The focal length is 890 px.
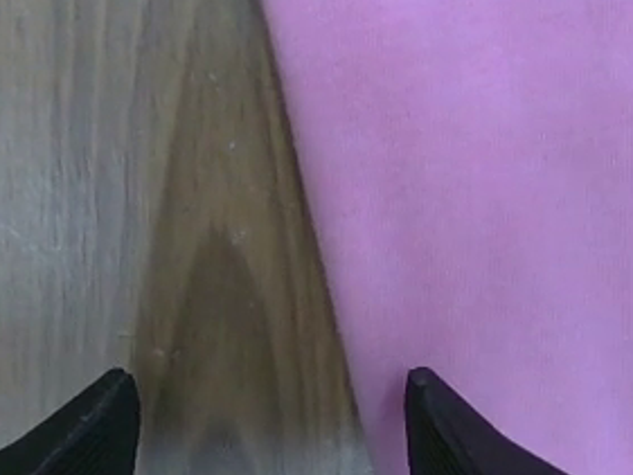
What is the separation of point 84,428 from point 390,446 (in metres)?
0.06

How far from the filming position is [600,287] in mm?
154

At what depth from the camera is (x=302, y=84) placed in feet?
0.46

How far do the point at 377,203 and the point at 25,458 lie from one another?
7.0 centimetres

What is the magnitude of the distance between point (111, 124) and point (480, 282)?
2.66 inches

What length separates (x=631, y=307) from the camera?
0.510 feet

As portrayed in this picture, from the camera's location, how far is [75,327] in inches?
6.03

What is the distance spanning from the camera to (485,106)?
0.14 m

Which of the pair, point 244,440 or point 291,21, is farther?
point 244,440

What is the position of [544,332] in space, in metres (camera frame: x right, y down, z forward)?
(0.040, 0.017, 0.156)

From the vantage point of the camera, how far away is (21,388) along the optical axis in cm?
15.5

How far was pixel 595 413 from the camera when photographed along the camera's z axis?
0.16 m

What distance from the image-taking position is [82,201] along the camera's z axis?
0.487ft

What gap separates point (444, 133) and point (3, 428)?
94 mm

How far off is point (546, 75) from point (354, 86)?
0.03 metres

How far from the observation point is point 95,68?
14.4 centimetres

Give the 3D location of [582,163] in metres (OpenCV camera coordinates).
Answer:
(0.044, -0.012, 0.149)

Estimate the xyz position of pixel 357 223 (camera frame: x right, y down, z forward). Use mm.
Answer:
(7, -2, 148)

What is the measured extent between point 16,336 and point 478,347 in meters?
0.08
